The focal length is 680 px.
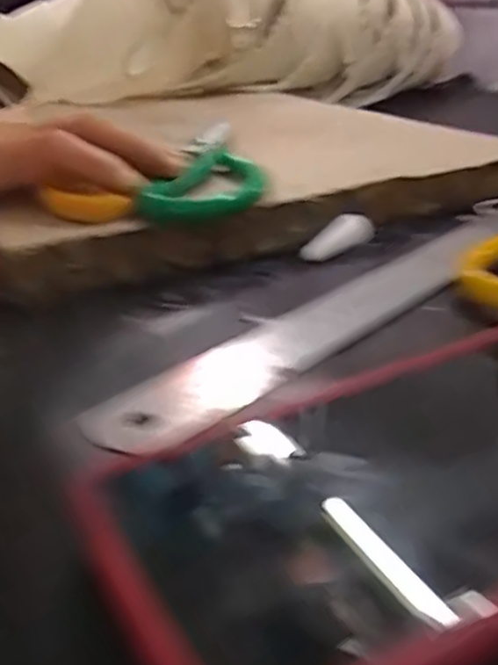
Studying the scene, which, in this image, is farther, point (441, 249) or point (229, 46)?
point (229, 46)

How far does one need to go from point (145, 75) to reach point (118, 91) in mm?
30

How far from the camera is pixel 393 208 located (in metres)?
0.348

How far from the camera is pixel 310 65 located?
0.634 m

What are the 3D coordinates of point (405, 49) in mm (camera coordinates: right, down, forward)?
(152, -274, 674)

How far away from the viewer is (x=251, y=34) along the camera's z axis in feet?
2.015

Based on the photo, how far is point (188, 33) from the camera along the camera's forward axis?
607mm

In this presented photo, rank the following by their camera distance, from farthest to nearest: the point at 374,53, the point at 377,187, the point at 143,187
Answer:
the point at 374,53 > the point at 377,187 > the point at 143,187

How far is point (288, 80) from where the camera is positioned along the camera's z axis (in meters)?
0.642

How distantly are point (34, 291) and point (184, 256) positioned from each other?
0.068m

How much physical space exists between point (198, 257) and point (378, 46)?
1.529ft

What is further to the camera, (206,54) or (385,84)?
(385,84)

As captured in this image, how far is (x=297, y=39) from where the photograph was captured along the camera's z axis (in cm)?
63.7

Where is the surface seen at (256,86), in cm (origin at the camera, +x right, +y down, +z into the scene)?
(0.7, -22.8, 64.5)

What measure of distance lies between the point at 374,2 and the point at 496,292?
0.522 metres

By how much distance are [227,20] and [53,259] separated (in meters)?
0.389

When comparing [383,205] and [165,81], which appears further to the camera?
[165,81]

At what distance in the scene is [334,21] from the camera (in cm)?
62.8

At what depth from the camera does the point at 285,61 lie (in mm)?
636

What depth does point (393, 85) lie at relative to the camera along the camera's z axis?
69.9 centimetres

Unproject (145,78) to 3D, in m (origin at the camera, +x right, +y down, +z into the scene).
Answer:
(-0.093, -0.228, 0.629)

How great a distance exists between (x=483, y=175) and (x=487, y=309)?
151mm

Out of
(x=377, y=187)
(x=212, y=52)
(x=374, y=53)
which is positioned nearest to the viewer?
(x=377, y=187)
